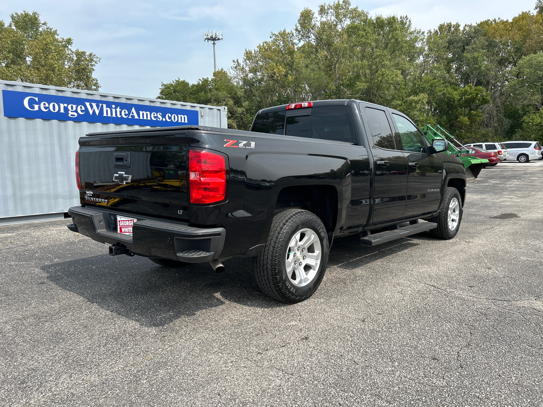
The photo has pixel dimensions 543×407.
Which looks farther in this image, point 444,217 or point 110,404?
point 444,217

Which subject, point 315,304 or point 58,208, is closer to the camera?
point 315,304

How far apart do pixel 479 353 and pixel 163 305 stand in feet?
8.68

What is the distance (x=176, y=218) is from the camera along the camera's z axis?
3.06 m

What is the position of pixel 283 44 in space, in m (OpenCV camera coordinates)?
(1.37, -18.68, 45.69)

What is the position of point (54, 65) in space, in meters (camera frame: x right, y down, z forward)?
(-22.75, -14.47, 40.78)

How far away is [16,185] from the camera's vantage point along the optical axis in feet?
27.8

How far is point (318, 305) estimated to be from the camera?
3.66 m

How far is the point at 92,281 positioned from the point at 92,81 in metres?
46.5

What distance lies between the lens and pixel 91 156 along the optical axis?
378 centimetres

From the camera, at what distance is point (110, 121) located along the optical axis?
32.3ft

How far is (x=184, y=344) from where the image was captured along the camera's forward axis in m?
2.93

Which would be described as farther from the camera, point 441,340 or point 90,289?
point 90,289

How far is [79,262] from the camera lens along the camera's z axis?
5188 mm

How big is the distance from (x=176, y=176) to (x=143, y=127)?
27.9 feet

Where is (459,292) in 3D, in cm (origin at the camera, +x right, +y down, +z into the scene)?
(192, 91, 398)

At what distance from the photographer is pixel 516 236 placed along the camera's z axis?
21.8 feet

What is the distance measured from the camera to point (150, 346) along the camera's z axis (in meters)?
2.89

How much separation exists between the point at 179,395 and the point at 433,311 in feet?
7.71

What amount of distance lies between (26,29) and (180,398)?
219 feet

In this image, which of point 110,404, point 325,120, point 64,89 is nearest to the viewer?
point 110,404

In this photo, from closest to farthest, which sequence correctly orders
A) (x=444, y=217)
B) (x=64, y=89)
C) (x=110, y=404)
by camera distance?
(x=110, y=404) < (x=444, y=217) < (x=64, y=89)

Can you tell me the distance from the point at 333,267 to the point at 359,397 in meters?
2.63
